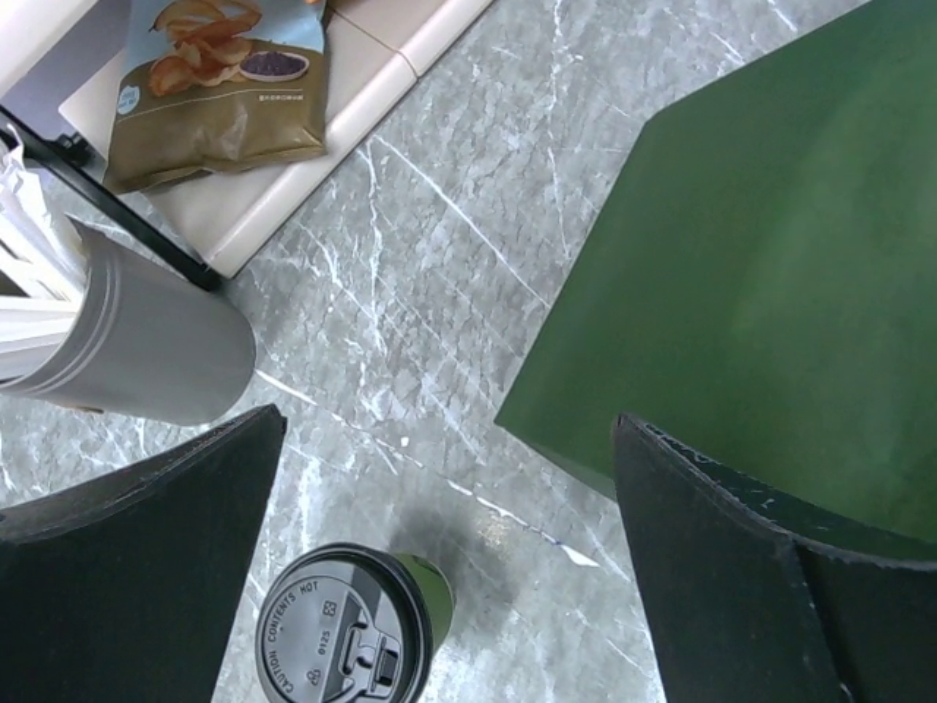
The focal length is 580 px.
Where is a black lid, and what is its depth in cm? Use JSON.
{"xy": [343, 623], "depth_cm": 27.0}
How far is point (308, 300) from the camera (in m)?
0.454
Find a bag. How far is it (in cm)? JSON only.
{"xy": [223, 87], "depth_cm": 44.0}
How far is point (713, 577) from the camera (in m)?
0.087
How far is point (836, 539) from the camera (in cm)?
7.1
